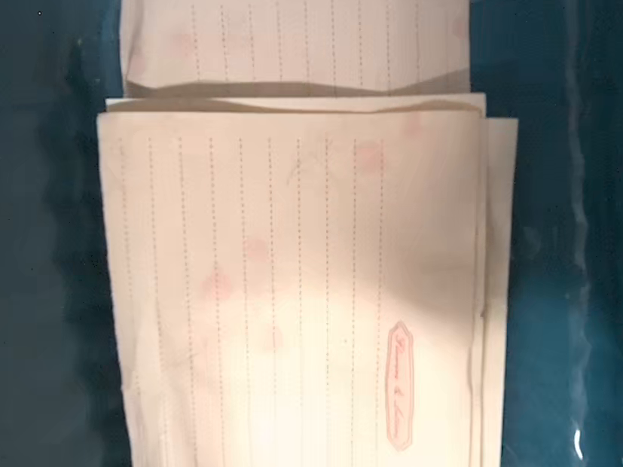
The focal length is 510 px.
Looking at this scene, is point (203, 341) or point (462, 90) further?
point (203, 341)

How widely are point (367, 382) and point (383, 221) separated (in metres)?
0.042

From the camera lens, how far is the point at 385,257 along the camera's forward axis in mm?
136

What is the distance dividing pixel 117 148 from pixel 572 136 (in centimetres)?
12.4

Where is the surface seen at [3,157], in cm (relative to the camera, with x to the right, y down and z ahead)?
(-7.1, -1.7, 13.0)

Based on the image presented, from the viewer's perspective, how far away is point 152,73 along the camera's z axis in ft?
0.499

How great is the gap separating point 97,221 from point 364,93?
83 millimetres

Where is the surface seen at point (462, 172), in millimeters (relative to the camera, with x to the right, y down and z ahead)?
(40, -15, 127)

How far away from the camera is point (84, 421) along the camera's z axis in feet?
0.505

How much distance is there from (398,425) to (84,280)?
0.096 metres

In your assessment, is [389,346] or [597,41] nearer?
[597,41]

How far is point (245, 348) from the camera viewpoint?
0.151 meters

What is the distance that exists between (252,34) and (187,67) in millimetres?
21

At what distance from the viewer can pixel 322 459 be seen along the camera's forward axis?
0.148 m

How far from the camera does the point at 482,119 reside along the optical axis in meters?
0.125

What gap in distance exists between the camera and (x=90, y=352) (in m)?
0.156

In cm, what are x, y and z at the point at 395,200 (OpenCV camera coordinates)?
(2.3, -0.8, 13.3)

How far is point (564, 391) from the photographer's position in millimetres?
130

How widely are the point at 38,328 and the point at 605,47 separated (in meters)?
0.157

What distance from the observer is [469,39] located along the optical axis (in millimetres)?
128

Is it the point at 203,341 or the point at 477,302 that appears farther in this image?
the point at 203,341
